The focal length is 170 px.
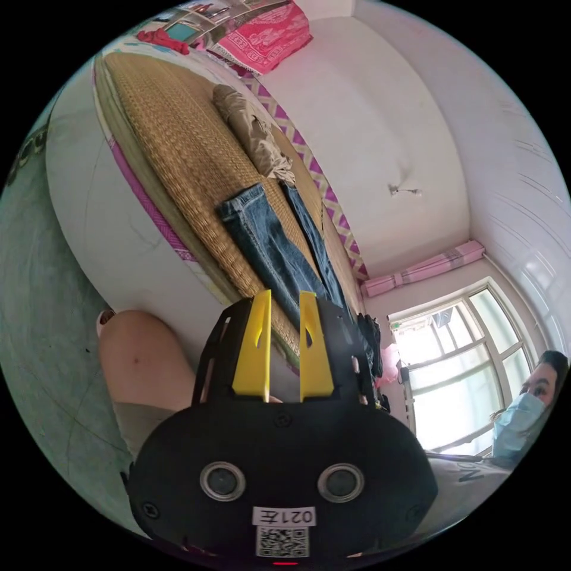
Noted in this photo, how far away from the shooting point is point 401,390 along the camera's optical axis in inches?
84.55

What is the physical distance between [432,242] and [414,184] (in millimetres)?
1474

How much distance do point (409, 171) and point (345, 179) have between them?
4.307 feet

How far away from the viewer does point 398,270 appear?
353.7 centimetres

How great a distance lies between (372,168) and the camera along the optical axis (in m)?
2.343

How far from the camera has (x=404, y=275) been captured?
3216mm

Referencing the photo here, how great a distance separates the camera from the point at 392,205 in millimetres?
2705

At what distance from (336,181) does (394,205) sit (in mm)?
1246

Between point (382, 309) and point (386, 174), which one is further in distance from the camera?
point (382, 309)

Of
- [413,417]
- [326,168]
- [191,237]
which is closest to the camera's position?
[191,237]

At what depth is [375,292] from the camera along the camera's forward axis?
3546 millimetres

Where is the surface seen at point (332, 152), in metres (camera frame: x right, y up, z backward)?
(0.760, 2.402, -2.297)

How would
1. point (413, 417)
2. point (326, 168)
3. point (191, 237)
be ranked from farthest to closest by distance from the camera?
point (326, 168), point (413, 417), point (191, 237)

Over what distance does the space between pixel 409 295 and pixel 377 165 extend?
2.699 m

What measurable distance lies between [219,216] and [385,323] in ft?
11.645

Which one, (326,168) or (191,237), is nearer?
(191,237)

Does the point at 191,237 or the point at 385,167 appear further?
the point at 385,167

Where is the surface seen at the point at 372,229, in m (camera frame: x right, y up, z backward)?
(1.756, 1.259, -3.138)

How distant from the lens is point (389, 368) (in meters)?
2.016

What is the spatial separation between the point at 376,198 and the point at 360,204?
0.349 metres

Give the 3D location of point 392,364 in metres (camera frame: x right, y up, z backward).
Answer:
(1.502, -1.074, -2.030)

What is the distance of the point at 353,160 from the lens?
7.619 feet

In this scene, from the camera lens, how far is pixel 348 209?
116.31 inches
